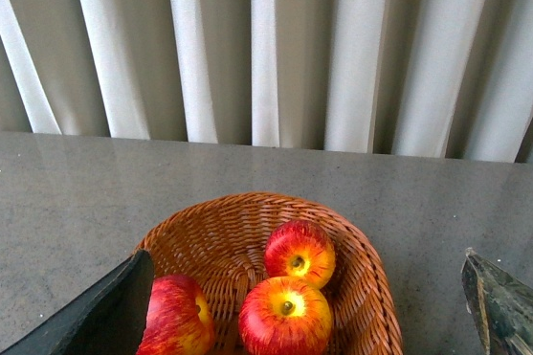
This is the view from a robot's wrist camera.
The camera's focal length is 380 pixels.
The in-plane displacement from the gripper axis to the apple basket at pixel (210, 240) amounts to 7.3 cm to the left and 19.8 cm down.
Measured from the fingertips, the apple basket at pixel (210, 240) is 33.4 cm away.
